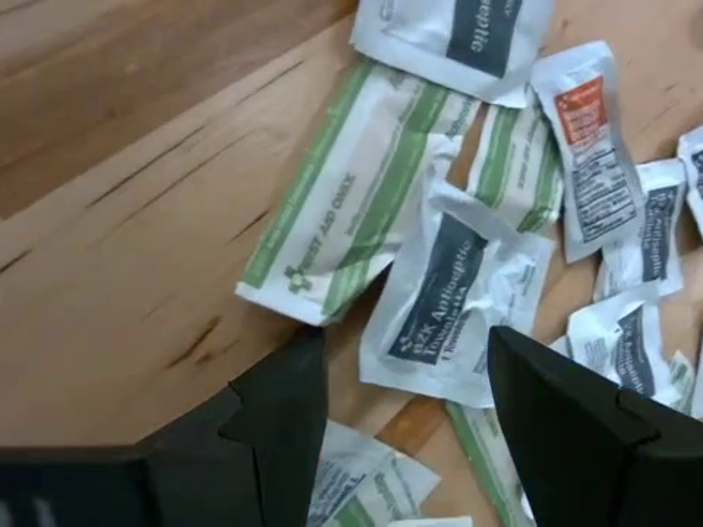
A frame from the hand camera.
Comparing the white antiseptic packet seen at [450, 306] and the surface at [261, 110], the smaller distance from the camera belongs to the surface at [261, 110].
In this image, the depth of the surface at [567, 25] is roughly 13 centimeters.
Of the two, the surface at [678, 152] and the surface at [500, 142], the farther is the surface at [678, 152].
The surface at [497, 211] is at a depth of 12 centimeters.
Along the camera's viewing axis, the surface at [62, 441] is 8 centimeters out.
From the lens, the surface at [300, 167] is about 10 centimeters away.
